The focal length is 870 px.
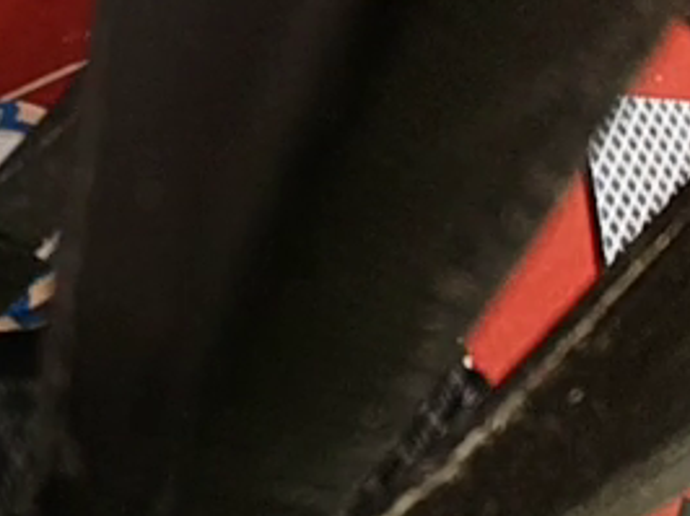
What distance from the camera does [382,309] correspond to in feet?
0.09

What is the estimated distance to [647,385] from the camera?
50 millimetres

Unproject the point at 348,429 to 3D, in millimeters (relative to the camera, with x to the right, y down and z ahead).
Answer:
(0, 6, 33)

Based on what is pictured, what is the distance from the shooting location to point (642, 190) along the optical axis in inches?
7.17

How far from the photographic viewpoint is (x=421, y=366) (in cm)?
3.2

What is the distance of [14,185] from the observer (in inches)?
3.96

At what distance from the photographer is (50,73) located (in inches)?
6.53

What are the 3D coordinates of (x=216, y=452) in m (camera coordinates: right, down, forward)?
(-0.005, 0.007, 0.032)

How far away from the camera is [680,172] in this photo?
0.19 m

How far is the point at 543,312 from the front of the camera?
0.17m

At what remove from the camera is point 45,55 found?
166 mm

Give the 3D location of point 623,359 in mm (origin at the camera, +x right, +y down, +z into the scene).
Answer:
(17, 6, 51)

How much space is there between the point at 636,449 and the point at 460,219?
28mm
